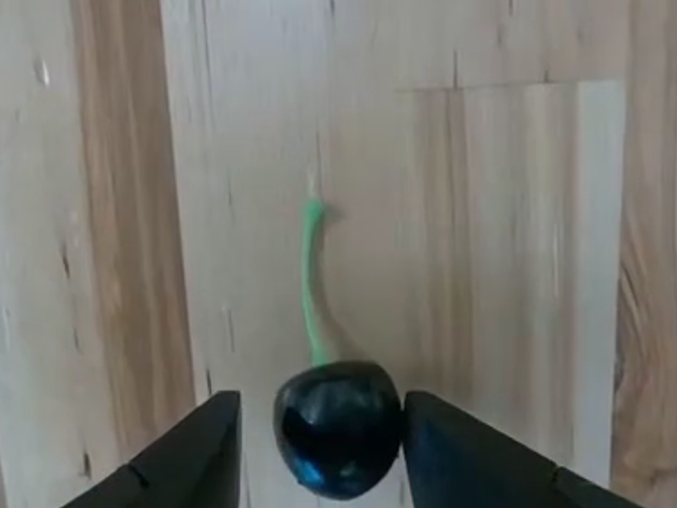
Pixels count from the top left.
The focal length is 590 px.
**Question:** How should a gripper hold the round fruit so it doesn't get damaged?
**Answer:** Close on its sides slowly and with light force, so the fruit isn't crushed or bruised.

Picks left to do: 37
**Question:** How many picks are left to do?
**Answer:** There are 37 picks left to do.

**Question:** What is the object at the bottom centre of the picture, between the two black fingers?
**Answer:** A dark cherry

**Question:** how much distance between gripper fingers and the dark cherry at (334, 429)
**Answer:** 0.6cm.

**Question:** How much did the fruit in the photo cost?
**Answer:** The photo can't tell us what the fruit cost.

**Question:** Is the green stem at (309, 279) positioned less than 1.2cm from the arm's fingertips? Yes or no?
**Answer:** No.

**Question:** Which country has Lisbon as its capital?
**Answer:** Portugal

